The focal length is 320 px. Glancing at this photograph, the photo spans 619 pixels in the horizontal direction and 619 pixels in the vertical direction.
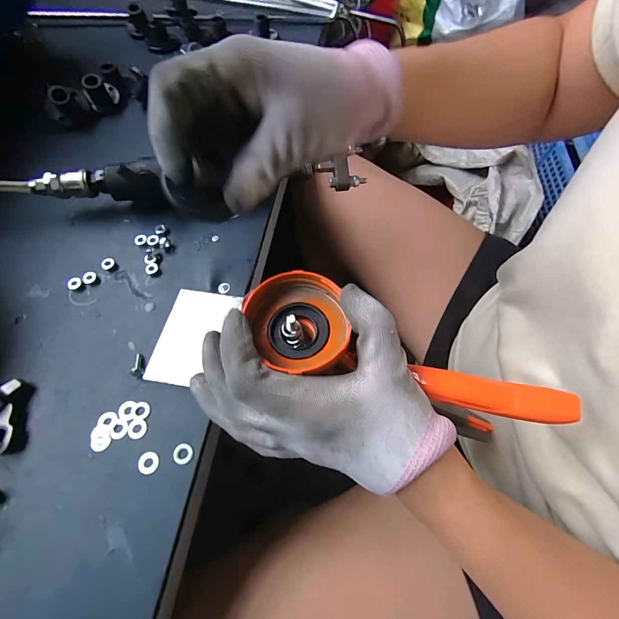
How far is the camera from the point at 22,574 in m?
0.18

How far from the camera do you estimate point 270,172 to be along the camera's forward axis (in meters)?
0.18

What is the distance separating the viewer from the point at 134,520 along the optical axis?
19.0 cm

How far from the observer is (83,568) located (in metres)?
0.18

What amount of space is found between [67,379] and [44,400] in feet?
0.06

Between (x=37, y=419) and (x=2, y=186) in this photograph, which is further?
(x=2, y=186)

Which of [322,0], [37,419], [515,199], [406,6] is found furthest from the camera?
[406,6]

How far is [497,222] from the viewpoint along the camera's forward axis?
0.53 meters

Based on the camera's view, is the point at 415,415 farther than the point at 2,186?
No

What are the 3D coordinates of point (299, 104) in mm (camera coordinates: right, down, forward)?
(-5, -108, 169)

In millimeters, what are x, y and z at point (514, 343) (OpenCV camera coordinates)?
(171, 29, 268)

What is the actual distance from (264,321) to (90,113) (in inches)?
14.09

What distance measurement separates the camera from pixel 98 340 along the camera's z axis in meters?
0.24

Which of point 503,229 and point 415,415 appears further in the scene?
point 503,229

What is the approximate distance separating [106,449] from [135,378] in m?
0.05

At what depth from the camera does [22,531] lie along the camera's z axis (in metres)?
0.19

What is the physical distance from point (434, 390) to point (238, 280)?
0.17 metres

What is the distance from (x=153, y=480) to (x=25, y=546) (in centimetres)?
7.4

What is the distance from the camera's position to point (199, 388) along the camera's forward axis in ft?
0.67

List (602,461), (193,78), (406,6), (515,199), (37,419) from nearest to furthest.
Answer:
(193,78) → (602,461) → (37,419) → (515,199) → (406,6)

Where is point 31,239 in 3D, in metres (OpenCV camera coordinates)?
(-0.251, -0.064, 0.291)

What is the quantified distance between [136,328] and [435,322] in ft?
1.06

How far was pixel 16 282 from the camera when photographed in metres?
0.27
